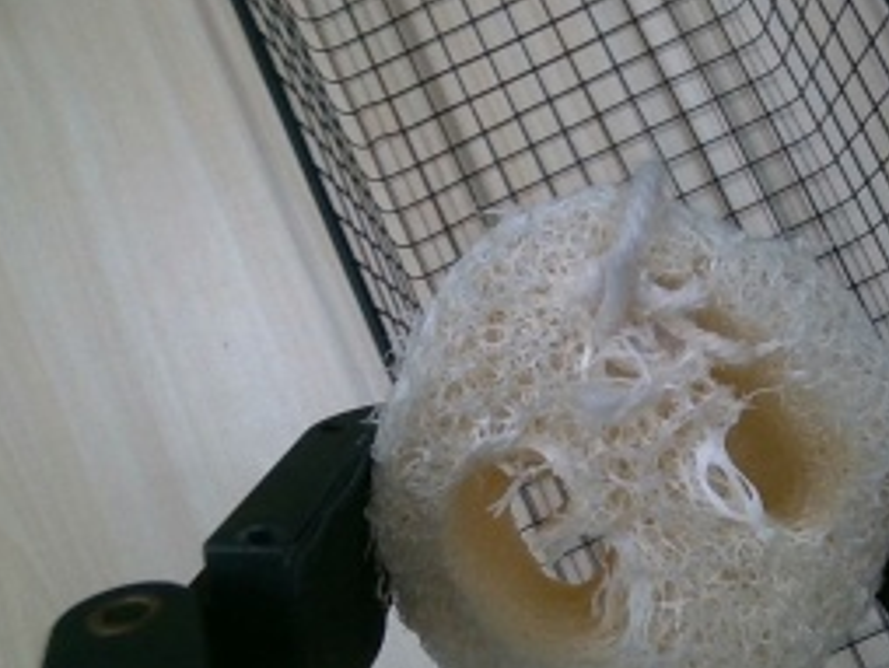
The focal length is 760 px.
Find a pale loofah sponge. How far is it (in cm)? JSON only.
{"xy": [649, 372], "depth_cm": 6.9}
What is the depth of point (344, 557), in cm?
7.6
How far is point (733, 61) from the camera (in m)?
0.26
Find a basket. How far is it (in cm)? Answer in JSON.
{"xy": [481, 92], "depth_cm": 26.6}
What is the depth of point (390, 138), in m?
0.27
